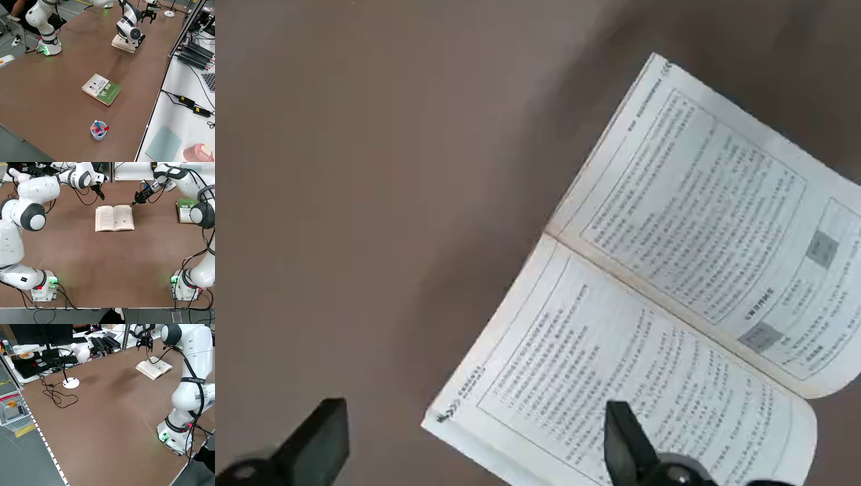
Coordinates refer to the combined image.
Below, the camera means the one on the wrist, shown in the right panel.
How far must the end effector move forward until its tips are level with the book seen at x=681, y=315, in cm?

16.3 cm

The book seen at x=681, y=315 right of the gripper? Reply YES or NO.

YES

